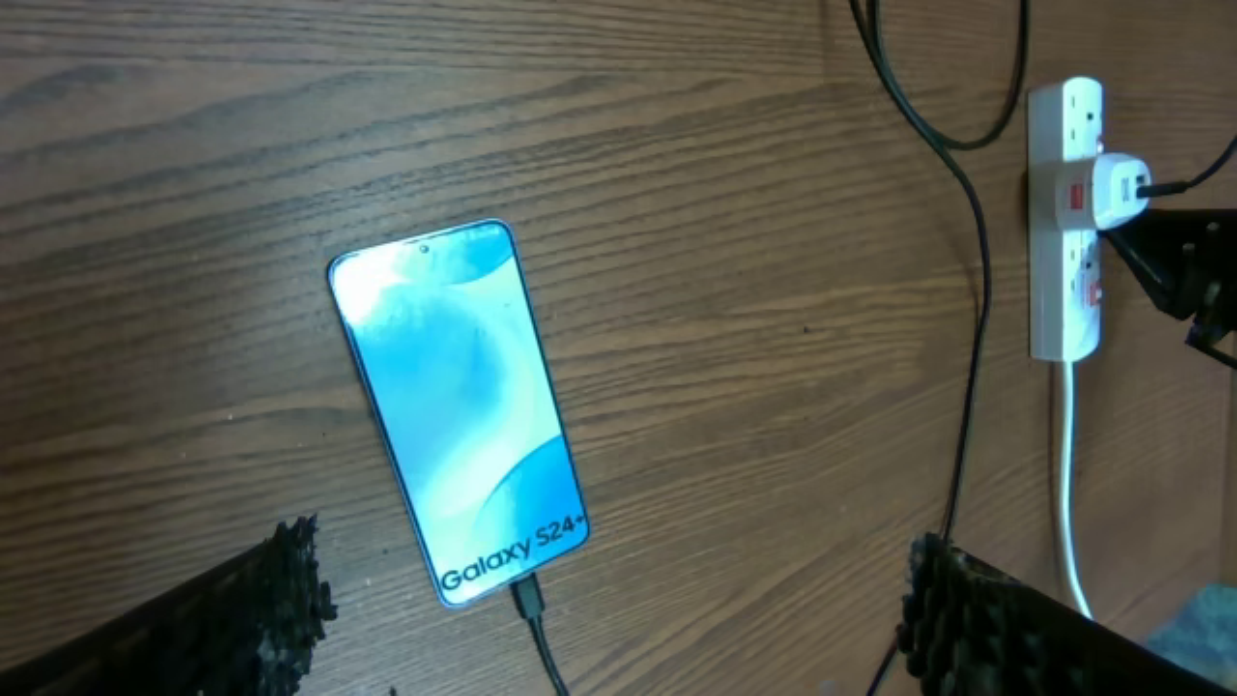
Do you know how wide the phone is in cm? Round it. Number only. 7
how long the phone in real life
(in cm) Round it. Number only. 16
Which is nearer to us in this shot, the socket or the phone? phone
